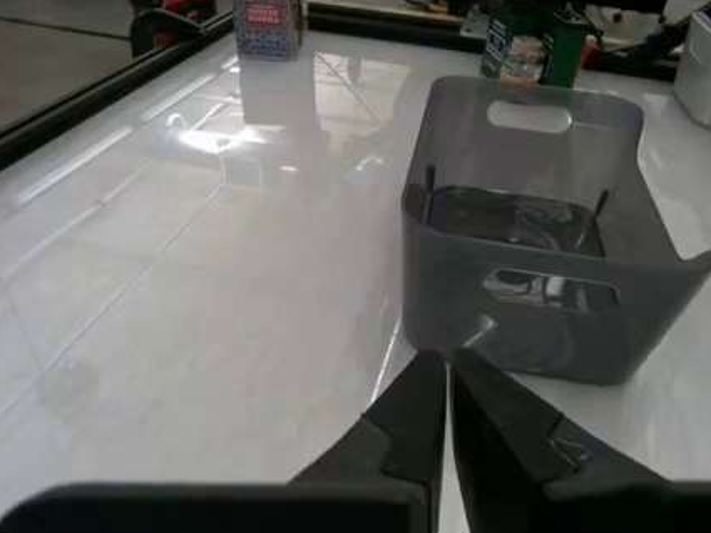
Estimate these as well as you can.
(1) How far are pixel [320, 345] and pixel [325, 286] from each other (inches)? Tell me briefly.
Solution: They're about 1.8 inches apart.
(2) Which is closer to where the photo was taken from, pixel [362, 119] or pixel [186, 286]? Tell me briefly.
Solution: Going with pixel [186, 286].
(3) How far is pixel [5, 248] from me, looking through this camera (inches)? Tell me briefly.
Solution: It's about 13.4 inches away.
